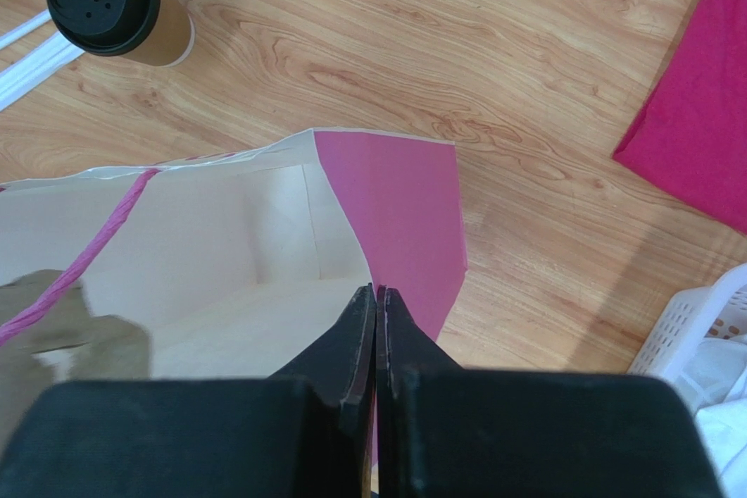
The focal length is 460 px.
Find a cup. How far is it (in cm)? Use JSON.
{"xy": [132, 25], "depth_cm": 34.4}
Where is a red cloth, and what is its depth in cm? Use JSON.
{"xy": [727, 141], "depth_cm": 38.2}
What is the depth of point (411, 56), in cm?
42.0
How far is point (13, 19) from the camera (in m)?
0.453
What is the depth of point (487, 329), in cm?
43.7
